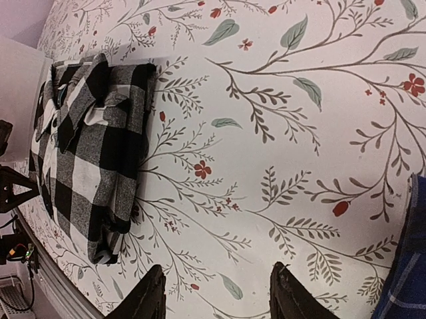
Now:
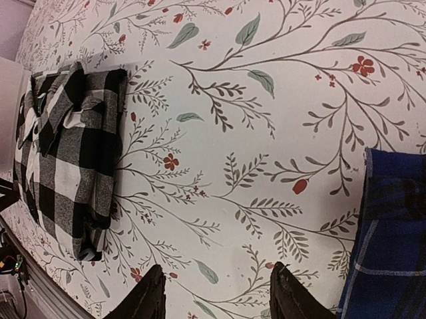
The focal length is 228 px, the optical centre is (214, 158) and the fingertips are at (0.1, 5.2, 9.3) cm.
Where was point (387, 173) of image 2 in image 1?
out of view
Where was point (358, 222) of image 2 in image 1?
[396, 251]
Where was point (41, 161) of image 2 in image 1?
[59, 156]
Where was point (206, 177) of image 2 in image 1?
[241, 190]
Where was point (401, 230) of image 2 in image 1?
out of view
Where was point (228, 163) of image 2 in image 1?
[266, 177]
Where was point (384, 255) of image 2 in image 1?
[420, 289]
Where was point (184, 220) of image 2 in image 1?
[212, 232]
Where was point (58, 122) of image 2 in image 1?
[78, 118]
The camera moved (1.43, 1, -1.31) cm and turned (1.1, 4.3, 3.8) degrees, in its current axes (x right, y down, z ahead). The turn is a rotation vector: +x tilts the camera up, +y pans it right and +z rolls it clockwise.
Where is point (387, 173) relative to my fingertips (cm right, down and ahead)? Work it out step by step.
Match in image 1: out of view, so can't triangulate
Estimated depth ≈ 10.3 cm
Right of the camera ≈ 9.8 cm
Down from the camera ≈ 0.8 cm
Offset = (right, down, depth) - fingertips = (9.8, 0.8, 10.3) - (0.1, 5.2, 9.3) = (9.7, -4.4, 1.0) cm
Would closing now pinch that exact spot? no
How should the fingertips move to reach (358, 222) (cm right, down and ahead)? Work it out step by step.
Match in image 1: (396, 251)
Lens distortion: too large to triangulate
Estimated depth ≈ 11.2 cm
Right of the camera ≈ 8.5 cm
Down from the camera ≈ 3.8 cm
Offset = (right, down, depth) - fingertips = (8.5, 3.8, 11.2) - (0.1, 5.2, 9.3) = (8.4, -1.4, 1.9) cm
Would closing now pinch that exact spot? no
